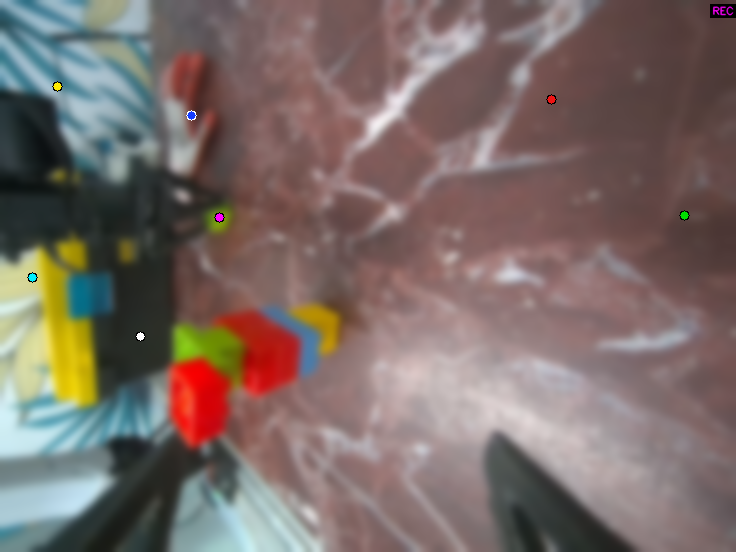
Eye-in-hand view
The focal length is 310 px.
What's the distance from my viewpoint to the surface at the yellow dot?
0.489 m

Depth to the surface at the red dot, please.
0.175 m

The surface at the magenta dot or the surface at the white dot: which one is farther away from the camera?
The surface at the white dot

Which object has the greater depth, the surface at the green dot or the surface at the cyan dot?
The surface at the cyan dot

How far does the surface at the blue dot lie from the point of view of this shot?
0.414 m

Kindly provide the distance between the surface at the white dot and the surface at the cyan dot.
0.234 m

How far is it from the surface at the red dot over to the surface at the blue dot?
0.443 m

